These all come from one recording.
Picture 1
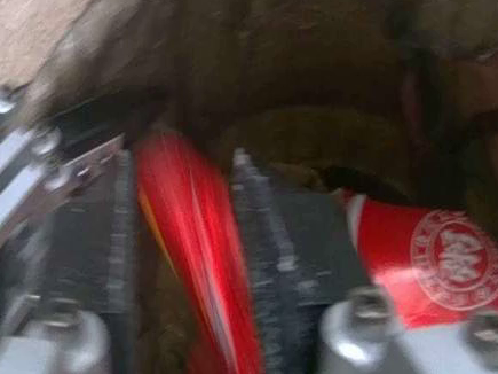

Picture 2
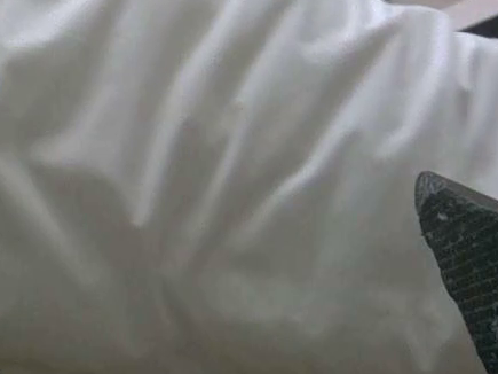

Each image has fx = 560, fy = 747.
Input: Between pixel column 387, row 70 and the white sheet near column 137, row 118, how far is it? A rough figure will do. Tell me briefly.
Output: Around 7 inches, point to point.
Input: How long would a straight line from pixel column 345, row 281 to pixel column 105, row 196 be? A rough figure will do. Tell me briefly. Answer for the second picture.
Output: Approximately 7 inches.
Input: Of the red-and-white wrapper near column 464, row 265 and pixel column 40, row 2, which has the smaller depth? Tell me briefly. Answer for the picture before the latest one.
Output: Should be the red-and-white wrapper near column 464, row 265.
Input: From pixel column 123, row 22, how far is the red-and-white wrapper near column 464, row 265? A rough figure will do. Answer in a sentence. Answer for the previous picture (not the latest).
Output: It comes to 7 inches.
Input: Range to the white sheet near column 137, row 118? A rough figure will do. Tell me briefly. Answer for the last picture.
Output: Around 14 inches.
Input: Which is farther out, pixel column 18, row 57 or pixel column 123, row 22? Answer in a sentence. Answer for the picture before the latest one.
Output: It's pixel column 18, row 57.
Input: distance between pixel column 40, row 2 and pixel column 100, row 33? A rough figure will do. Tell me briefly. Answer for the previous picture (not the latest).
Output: Approximately 23 inches.
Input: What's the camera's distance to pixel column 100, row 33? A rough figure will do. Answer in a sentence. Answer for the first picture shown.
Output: I'd estimate 7 inches.
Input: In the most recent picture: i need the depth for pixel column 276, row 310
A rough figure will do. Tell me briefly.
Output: Looks like 16 inches.
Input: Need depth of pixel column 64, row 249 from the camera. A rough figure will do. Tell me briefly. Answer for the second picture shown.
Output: Close to 14 inches.
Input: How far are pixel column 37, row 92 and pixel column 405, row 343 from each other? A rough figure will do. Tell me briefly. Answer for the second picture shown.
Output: Close to 12 inches.
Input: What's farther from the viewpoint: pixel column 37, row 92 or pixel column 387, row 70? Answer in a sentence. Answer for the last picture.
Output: It's pixel column 387, row 70.
